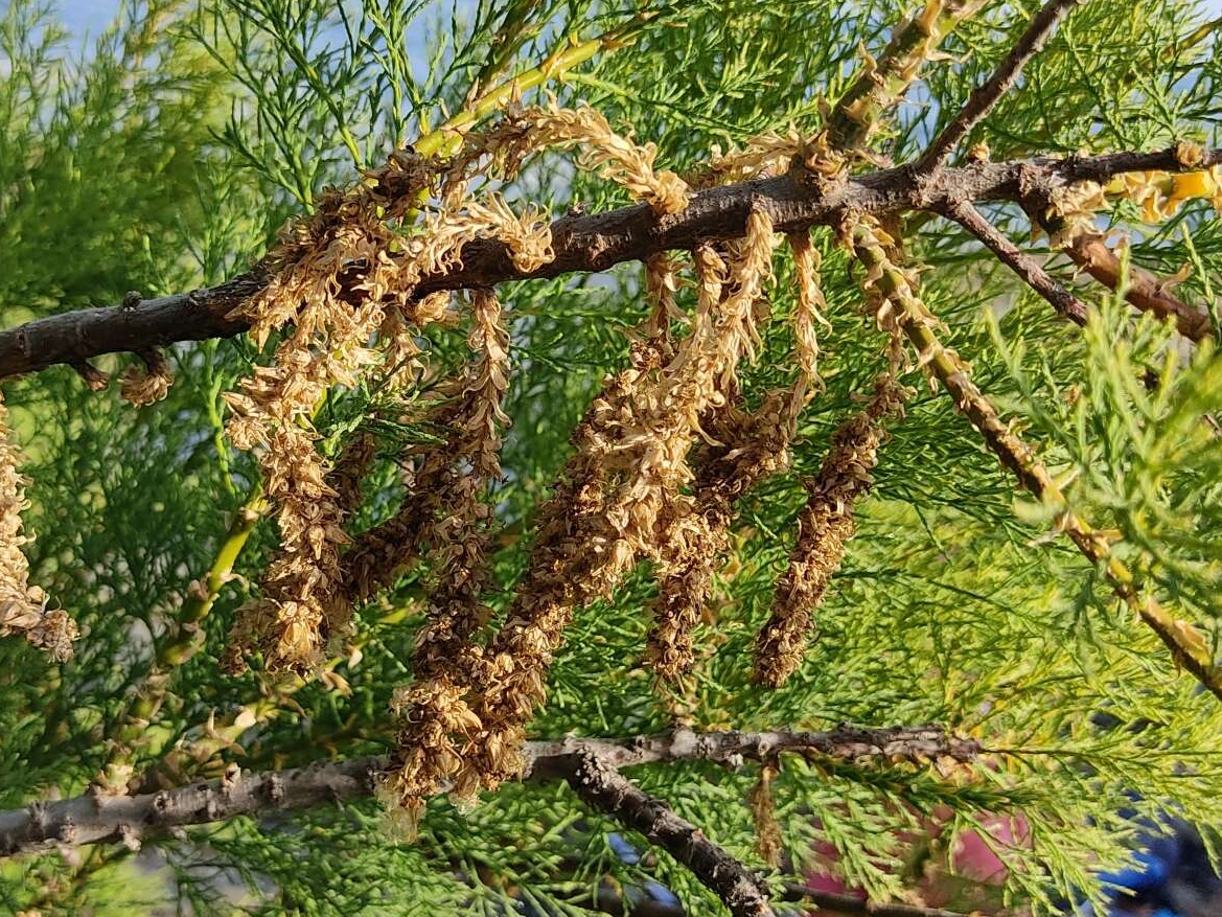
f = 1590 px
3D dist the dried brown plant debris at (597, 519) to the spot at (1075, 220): 56 mm.
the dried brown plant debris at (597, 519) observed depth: 159 mm.
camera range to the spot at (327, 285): 158 mm.
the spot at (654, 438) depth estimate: 155 mm.
